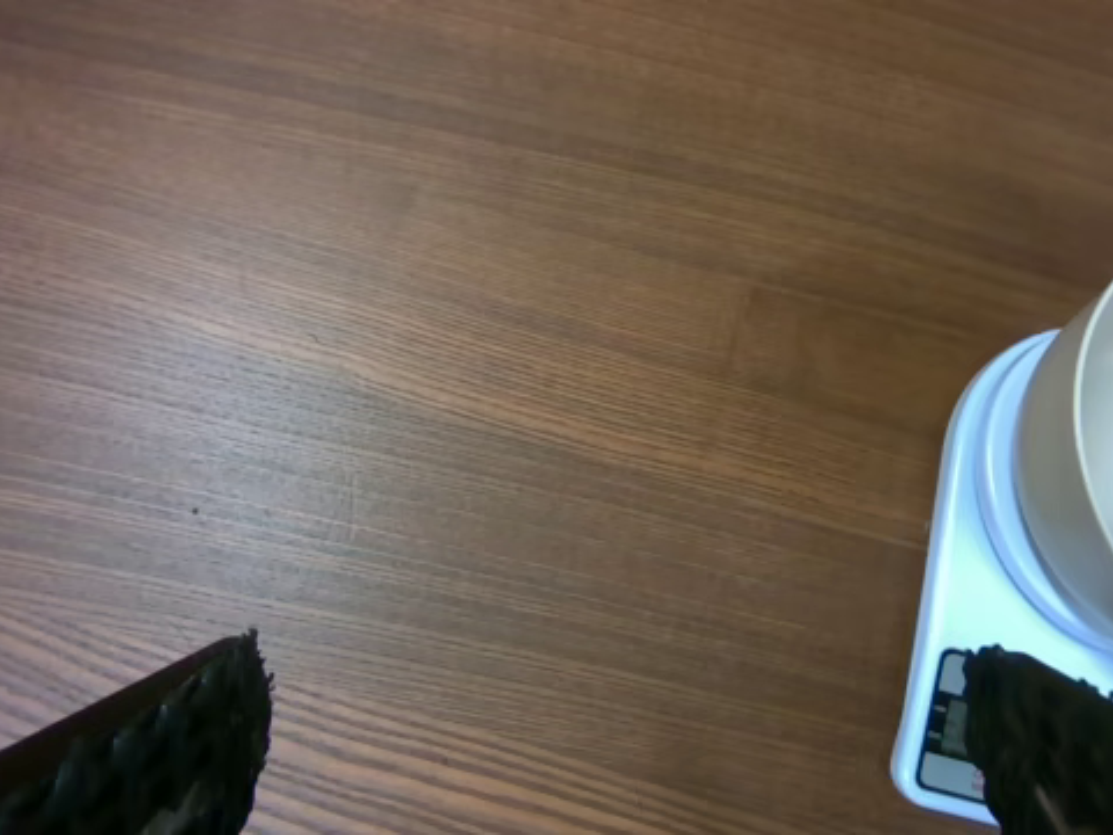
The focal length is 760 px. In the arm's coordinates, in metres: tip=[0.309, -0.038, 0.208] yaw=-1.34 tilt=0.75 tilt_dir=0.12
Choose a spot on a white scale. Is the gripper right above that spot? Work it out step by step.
White scale: at (991, 599)
Where the gripper would land: (575, 655)
Gap right in the image ≈ 0.169 m
Gap up in the image ≈ 0.023 m
Image right, in the arm's axes = (cos(yaw), sin(yaw)) = (cos(-1.34), sin(-1.34)) = (0.229, -0.973)
Image up, in the arm's axes = (-sin(yaw), cos(yaw)) = (0.973, 0.229)
Move = gap right × image right + gap up × image up = 0.169 × (0.229, -0.973) + 0.023 × (0.973, 0.229) = (0.061, -0.159) m
Target = tip + move = (0.309, -0.038) + (0.061, -0.159) = (0.370, -0.197) m
Distance to move = √(0.061² + (-0.159)²) = 0.170 m
Lined up (within 0.02 m)? 0.170 ≥ 0.02, so no
